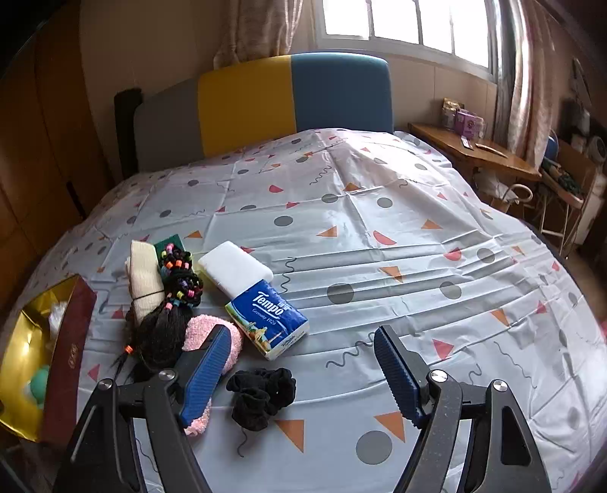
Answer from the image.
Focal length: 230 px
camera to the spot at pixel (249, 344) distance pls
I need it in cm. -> 22.4 cm
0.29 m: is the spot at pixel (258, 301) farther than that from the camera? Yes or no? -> no
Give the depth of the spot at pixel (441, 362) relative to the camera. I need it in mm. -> 186 mm
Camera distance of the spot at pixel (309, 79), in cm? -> 64.9 cm
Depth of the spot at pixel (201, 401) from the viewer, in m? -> 0.066 m
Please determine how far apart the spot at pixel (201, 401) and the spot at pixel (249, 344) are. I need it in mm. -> 162 mm
